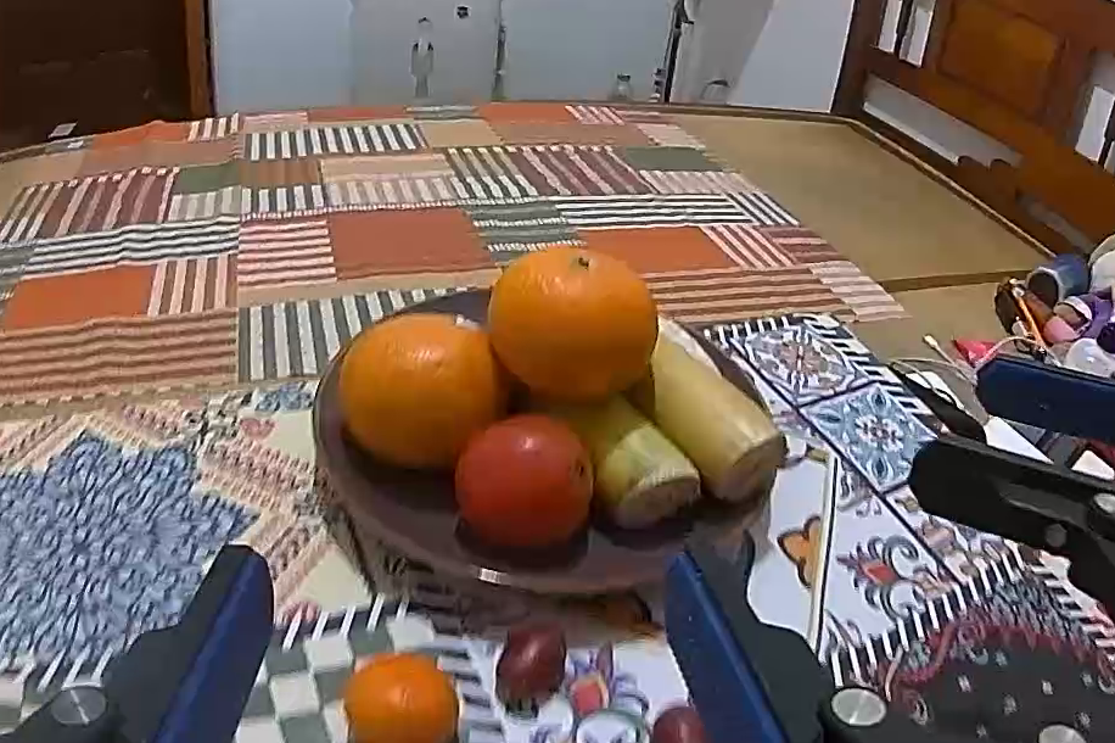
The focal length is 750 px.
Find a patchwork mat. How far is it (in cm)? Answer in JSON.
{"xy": [374, 228], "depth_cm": 91.2}
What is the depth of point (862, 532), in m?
0.291
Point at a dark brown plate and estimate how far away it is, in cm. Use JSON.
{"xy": [380, 526], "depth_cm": 25.6}
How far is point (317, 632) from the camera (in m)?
0.246
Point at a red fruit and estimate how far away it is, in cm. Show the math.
Position in the image: (522, 480)
Edges: (523, 413), (523, 557)
Size in pixels = 557 − 413 = 144 px
Physical size ≈ 5.0 cm
Distance = focal length × physical size / size in pixels = 750 × 5.0 / 144 = 26.0 cm
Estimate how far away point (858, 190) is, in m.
1.194
